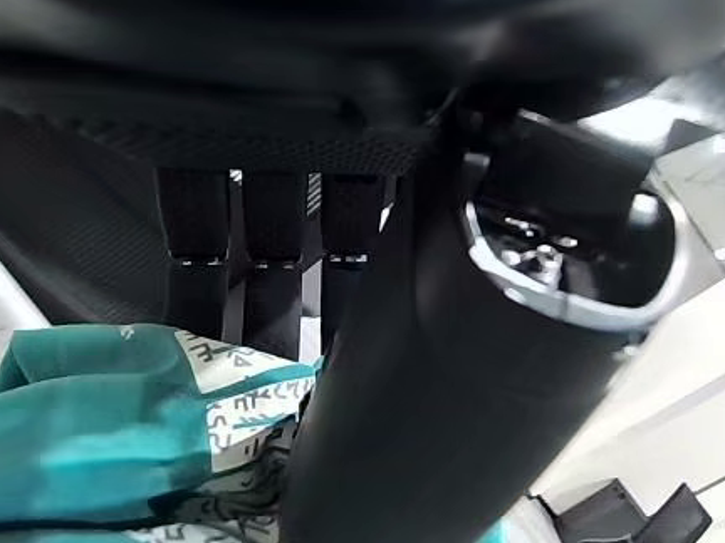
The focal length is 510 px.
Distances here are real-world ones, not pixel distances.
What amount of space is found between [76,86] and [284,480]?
0.253 ft

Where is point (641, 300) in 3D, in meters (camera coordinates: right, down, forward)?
(0.038, 0.004, 0.073)

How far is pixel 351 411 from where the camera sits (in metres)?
0.082

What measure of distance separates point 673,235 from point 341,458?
61mm

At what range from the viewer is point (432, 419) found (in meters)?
0.076

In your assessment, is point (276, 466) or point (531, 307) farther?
point (276, 466)

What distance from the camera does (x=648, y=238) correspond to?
75 millimetres

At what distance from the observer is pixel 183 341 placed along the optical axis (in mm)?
114

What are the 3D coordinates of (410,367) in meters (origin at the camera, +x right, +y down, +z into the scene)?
(0.007, 0.014, 0.075)

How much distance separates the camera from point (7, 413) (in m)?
0.099

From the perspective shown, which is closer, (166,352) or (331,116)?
(331,116)

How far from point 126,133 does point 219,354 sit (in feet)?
0.175

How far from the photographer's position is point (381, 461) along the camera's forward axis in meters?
0.081

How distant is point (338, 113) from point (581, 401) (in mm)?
54

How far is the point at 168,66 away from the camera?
59 millimetres

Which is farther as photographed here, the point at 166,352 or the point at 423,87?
the point at 166,352

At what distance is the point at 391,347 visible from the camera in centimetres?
7.7

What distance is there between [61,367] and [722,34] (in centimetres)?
13.3

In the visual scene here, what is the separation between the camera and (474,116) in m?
0.074

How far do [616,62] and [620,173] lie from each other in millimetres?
15

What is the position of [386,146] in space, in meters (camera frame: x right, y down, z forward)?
(0.004, -0.023, 0.096)
